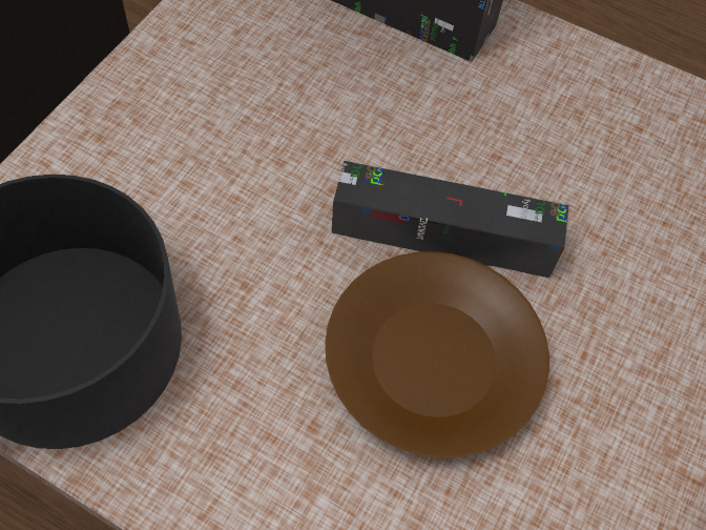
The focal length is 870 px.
[request] Checking: how far is the plate at (437,354) from my camera right now?
[A] 2.471 meters
[B] 1.270 meters
[C] 0.653 meters
[reply] C
[request] Give the 3D distance separating pixel (609,183) and pixel (71,122).
[A] 0.280 meters
[B] 0.465 meters
[C] 0.169 meters
[reply] B
[request] Which is the more distant of the box at (449,219) and pixel (429,25)?
[A] pixel (429,25)
[B] the box at (449,219)
[reply] A
